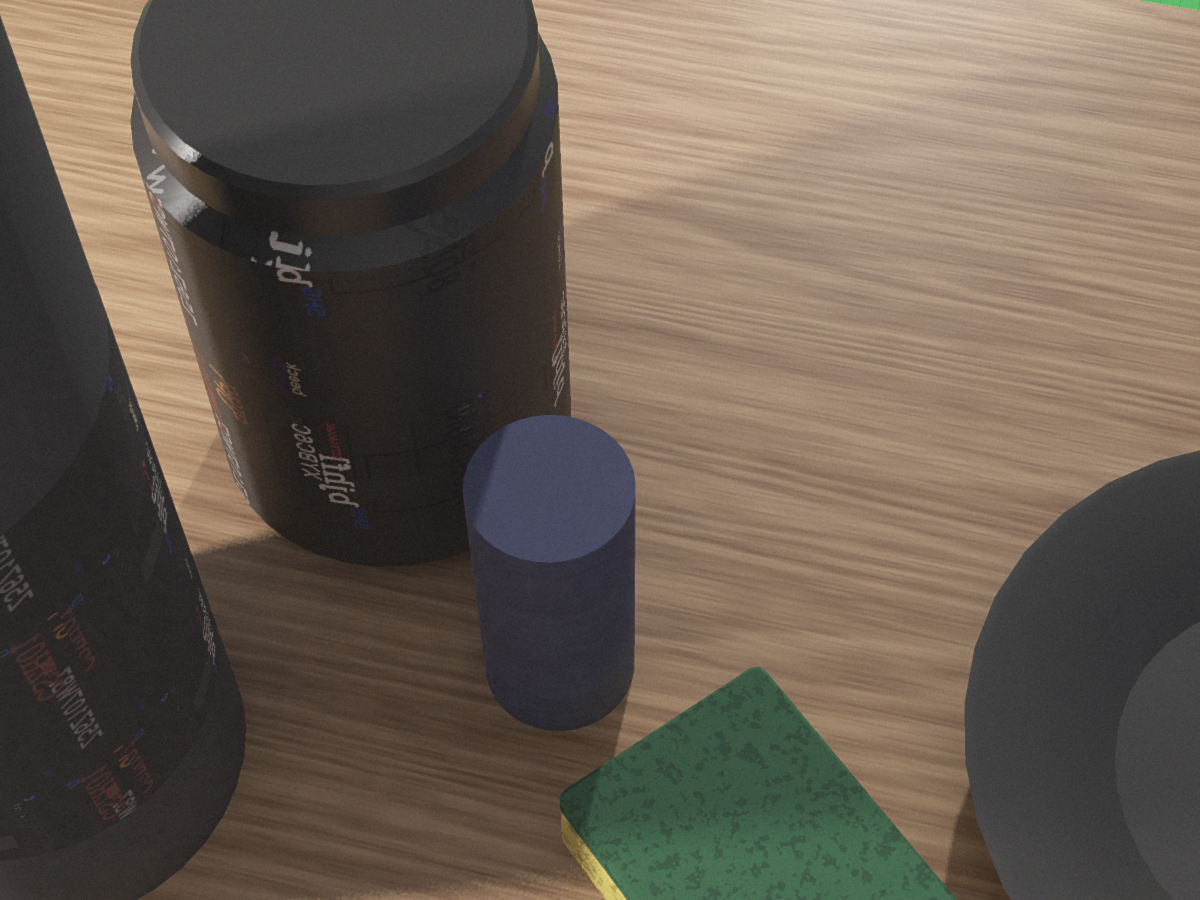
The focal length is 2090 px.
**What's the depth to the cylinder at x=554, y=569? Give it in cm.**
43.0 cm

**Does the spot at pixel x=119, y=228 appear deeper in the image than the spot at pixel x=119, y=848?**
Yes

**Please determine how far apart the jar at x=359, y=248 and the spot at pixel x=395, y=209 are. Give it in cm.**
1.2 cm

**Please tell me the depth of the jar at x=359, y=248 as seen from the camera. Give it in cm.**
41.3 cm

